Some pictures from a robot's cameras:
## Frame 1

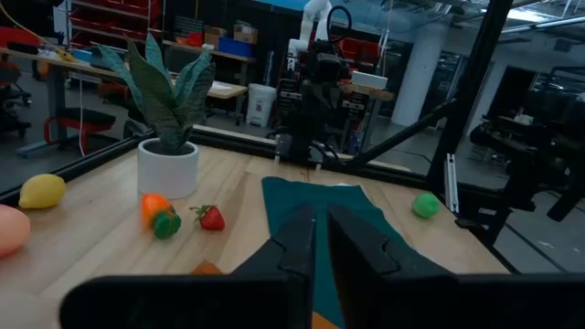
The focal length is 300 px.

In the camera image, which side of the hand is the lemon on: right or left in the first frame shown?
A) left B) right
A)
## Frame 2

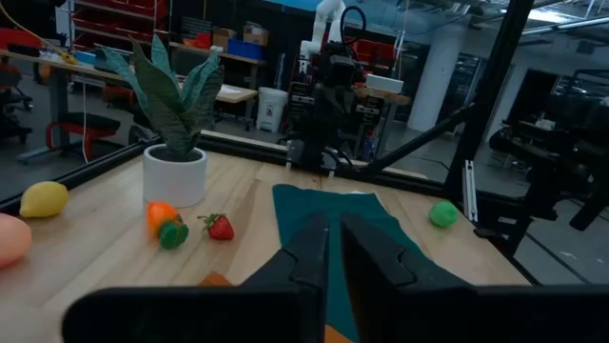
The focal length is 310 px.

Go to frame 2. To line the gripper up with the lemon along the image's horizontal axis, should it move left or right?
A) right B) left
B)
